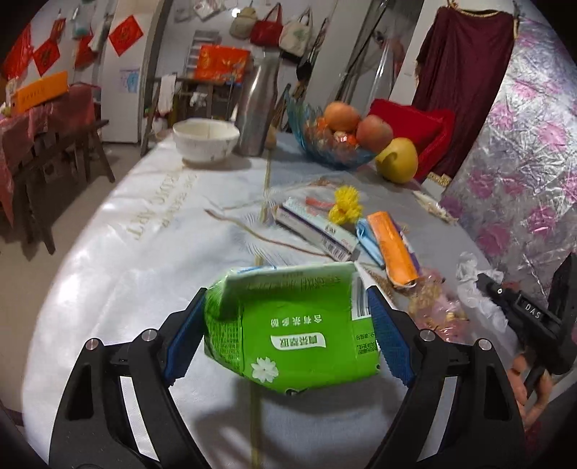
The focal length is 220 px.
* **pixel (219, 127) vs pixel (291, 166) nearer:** Pixel (219, 127).
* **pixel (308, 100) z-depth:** 1948 millimetres.
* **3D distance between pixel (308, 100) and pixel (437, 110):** 1505 millimetres.
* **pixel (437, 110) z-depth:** 746 millimetres.
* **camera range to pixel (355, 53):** 1620 millimetres.
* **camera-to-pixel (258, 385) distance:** 130 millimetres.
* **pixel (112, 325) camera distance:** 121 millimetres.
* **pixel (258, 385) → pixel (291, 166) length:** 389 millimetres.
